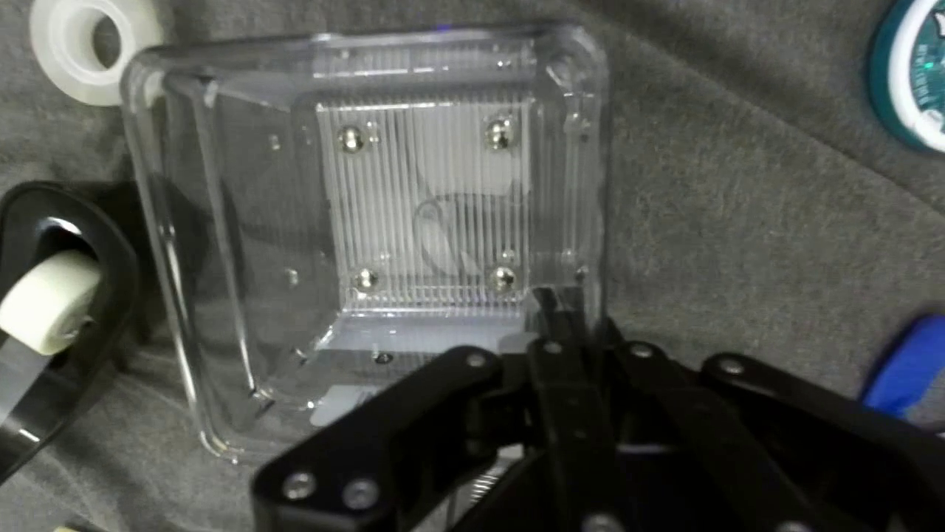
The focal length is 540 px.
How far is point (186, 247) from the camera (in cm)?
16.6
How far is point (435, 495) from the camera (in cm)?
10.7
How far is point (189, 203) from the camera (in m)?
0.167
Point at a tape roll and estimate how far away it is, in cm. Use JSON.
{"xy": [44, 307], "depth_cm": 21.7}
